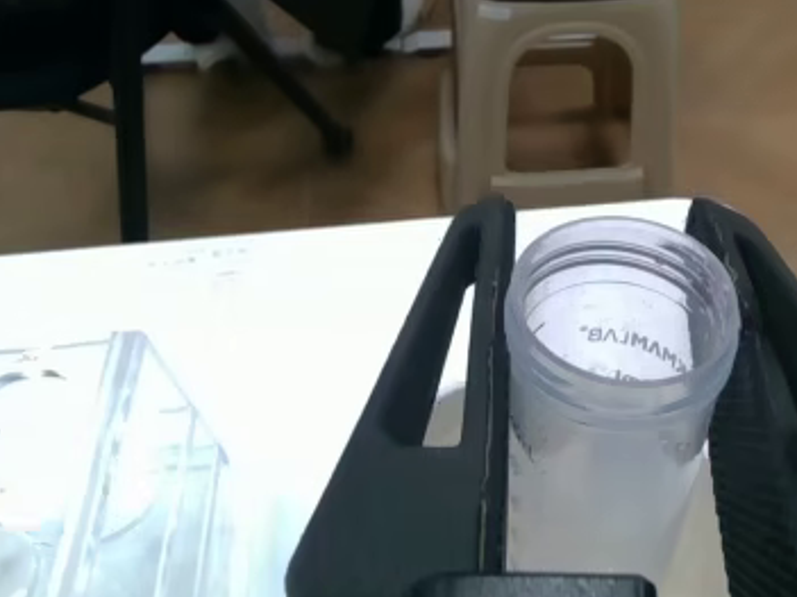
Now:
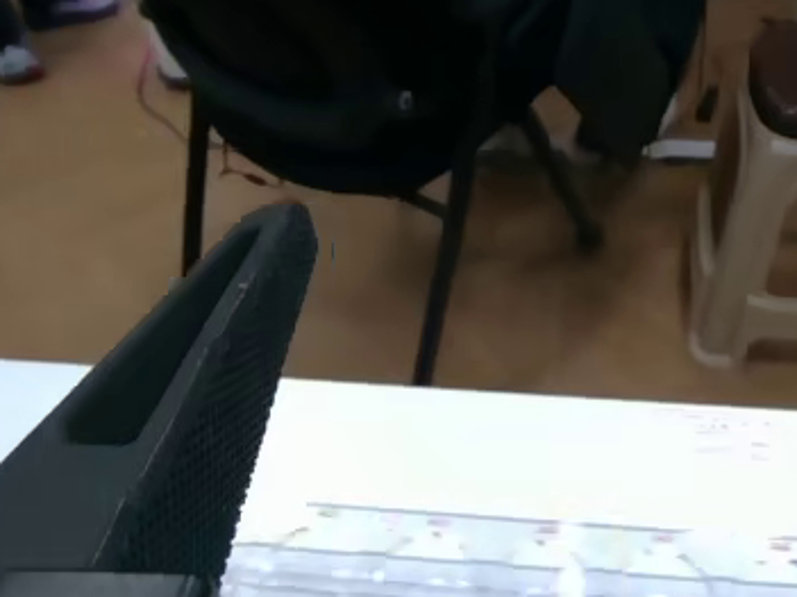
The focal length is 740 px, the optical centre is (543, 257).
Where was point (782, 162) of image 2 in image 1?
[491, 27]
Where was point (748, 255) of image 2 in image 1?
[480, 133]
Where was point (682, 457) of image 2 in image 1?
[134, 306]
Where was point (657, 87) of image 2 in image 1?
out of view
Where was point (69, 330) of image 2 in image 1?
out of view
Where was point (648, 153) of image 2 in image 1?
[399, 48]
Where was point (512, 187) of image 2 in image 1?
[253, 98]
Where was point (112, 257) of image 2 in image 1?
out of view
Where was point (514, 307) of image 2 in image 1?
[260, 224]
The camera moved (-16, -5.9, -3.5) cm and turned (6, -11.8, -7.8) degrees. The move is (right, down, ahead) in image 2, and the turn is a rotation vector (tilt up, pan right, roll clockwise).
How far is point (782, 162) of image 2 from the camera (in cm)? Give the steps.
Same point in image 1: (491, 27)
Lens distortion: small
Without the rotation = (491, 27) rotated by (-6, 11.8, 7.8) degrees = (669, 113)
Parallax in x = 669 - 782 = -113 px
Pixels from centre = 669 - 543 = 126 px
Depth = (focal length * move right - pixels from centre * move ahead) / parallax = (740 * (-16) - 126 * (-3.5)) / (-113) = (-11840 - (-441)) / (-113) = -11399 / (-113) = 100.9 cm
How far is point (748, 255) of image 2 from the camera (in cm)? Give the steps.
Same point in image 1: (480, 133)
Lens distortion: small
Without the rotation = (480, 133) rotated by (-6, 11.8, 7.8) degrees = (645, 214)
Parallax in x = 645 - 748 = -103 px
Pixels from centre = 645 - 543 = 102 px
Depth = (focal length * move right - pixels from centre * move ahead) / parallax = (740 * (-16) - 102 * (-3.5)) / (-103) = (-11840 - (-357)) / (-103) = -11483 / (-103) = 111.5 cm
